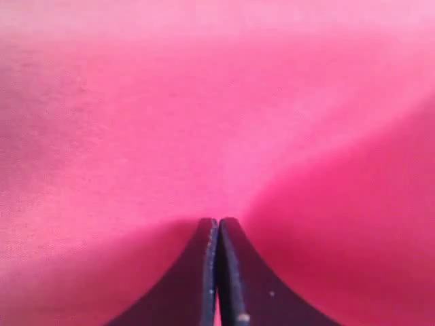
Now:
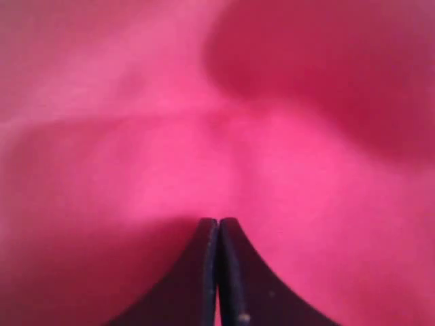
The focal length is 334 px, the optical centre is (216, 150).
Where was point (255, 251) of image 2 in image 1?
on the gripper
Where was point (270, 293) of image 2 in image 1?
on the gripper
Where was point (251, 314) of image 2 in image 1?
on the gripper
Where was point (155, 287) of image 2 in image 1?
on the gripper
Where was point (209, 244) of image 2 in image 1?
on the gripper
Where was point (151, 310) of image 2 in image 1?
on the gripper
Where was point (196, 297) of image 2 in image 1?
on the gripper
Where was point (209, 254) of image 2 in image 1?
on the gripper
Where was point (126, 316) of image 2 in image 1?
on the gripper
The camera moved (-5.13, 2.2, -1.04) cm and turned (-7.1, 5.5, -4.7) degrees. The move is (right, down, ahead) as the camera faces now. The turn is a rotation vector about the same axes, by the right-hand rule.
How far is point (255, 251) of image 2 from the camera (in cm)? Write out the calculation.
Same point in image 1: it moves with the camera, so can't triangulate
Depth by eye ≈ 9.2 cm
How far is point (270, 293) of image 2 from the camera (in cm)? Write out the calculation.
Same point in image 1: it moves with the camera, so can't triangulate
Depth by eye ≈ 7.3 cm
